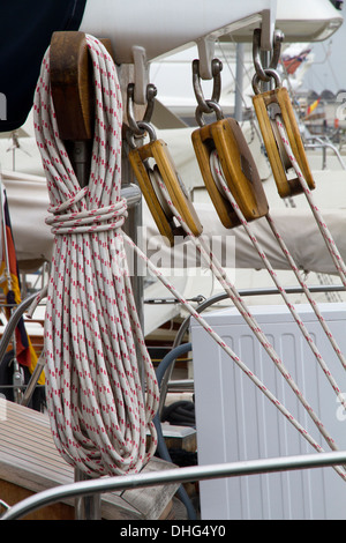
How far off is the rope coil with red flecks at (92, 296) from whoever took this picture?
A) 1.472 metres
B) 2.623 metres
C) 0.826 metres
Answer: A
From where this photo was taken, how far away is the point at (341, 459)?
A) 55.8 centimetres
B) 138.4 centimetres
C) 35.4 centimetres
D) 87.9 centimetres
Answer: B
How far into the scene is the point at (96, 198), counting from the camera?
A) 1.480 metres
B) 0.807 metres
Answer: A
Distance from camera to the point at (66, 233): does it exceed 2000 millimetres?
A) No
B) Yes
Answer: A
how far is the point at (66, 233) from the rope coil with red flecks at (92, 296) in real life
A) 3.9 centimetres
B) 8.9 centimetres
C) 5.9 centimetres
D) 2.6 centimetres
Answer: B
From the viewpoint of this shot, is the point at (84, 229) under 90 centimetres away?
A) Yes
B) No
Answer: B
